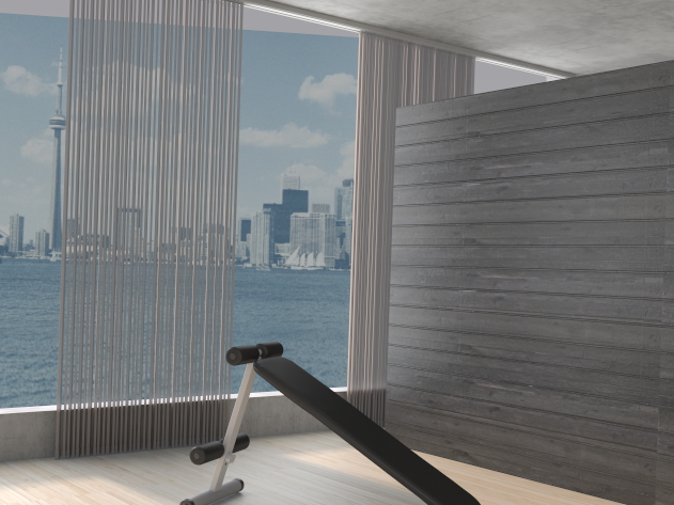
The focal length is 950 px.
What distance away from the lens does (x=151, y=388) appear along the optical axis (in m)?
5.54

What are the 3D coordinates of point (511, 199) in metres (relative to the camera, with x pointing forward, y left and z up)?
(5.26, -0.97, 0.30)

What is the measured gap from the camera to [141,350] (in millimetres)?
5500

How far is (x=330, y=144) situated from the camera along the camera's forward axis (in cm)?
3546

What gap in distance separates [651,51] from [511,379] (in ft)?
10.1

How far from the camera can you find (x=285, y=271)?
35.2m

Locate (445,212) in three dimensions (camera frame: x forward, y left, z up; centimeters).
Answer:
(566, -65, 24)

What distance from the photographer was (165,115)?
220 inches

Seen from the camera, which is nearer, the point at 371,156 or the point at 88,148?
the point at 88,148

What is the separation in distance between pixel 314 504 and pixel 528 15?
3.45 metres

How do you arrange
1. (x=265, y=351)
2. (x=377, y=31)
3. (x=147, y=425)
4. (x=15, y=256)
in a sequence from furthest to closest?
(x=15, y=256) → (x=377, y=31) → (x=147, y=425) → (x=265, y=351)

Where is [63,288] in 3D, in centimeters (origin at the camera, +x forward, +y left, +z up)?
(521, 150, -20)

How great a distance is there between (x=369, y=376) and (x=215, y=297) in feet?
4.44

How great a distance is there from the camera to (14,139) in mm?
34039

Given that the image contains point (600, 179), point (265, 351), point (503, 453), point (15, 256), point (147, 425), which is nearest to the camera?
point (265, 351)

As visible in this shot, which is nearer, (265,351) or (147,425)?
(265,351)

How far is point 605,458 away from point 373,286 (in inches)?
90.6

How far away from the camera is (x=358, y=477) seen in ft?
16.4

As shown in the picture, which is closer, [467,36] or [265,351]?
[265,351]

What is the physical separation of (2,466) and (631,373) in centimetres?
328

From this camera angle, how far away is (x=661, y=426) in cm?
444

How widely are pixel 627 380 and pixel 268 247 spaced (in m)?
30.8

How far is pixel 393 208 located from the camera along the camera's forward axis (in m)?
6.04
